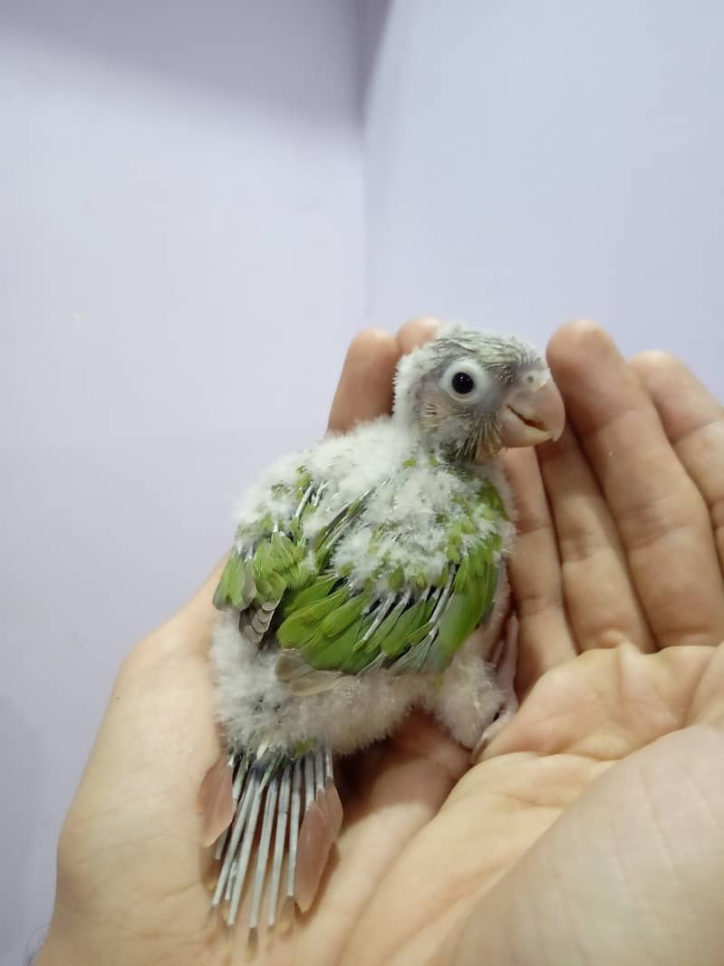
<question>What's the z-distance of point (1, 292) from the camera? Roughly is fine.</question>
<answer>Point (1, 292) is at a depth of 23 centimetres.</answer>
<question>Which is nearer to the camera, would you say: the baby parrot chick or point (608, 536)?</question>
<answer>Looking at the baby parrot chick and point (608, 536), what sits nearer the lens is the baby parrot chick.</answer>
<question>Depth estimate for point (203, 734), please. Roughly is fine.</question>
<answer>Relative to the camera, point (203, 734) sits at a depth of 17 centimetres.</answer>
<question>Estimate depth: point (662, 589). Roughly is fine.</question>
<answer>Along the camera's viewing axis, point (662, 589) is 18 centimetres out.</answer>
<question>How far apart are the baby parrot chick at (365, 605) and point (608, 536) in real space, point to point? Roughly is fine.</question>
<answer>The 3D distance between the baby parrot chick at (365, 605) and point (608, 536) comes to 6 centimetres.</answer>
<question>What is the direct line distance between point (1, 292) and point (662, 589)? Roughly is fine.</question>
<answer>The distance of point (1, 292) from point (662, 589) is about 18 centimetres.</answer>
